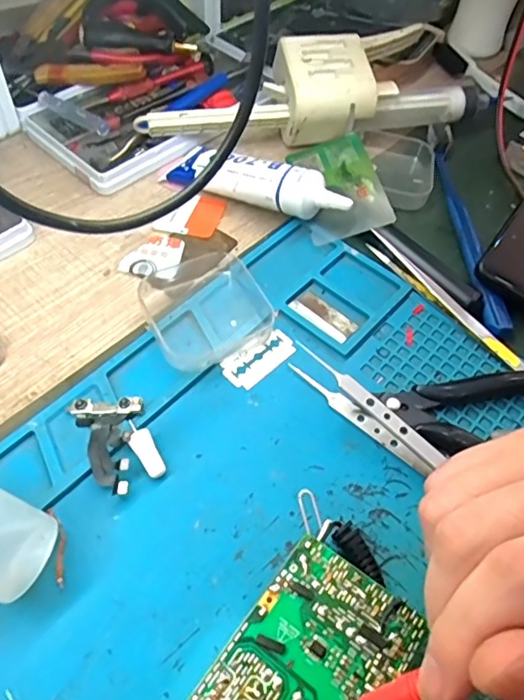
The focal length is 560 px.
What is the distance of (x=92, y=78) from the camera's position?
1.351 feet

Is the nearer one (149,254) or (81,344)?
(81,344)

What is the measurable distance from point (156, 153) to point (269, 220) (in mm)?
96

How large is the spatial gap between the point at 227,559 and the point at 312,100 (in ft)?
0.974

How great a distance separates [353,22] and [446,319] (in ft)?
1.092

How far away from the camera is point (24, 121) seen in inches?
15.63

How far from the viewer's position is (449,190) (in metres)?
0.392

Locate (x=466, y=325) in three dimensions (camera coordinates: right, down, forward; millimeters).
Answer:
(117, -14, 318)

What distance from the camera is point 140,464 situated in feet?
0.852

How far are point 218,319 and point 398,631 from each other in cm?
17.7

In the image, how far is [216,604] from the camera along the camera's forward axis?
231 millimetres

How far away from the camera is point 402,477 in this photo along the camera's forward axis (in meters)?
0.267

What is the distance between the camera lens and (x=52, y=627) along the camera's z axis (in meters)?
0.221

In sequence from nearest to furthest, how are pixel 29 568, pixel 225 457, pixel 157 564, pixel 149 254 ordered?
pixel 29 568 < pixel 157 564 < pixel 225 457 < pixel 149 254

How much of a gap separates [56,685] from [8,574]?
0.149 ft

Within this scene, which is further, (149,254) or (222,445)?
(149,254)

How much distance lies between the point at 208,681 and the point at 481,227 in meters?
0.323

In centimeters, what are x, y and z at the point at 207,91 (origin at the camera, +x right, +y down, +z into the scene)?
(-4.2, -20.0, 43.2)

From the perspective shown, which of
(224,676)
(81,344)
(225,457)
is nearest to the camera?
(224,676)

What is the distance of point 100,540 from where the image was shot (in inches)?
9.56

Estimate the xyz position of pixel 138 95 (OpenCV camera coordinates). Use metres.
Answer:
(-0.096, -0.199, 0.435)

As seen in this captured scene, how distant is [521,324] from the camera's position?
327 millimetres

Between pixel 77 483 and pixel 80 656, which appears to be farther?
pixel 77 483
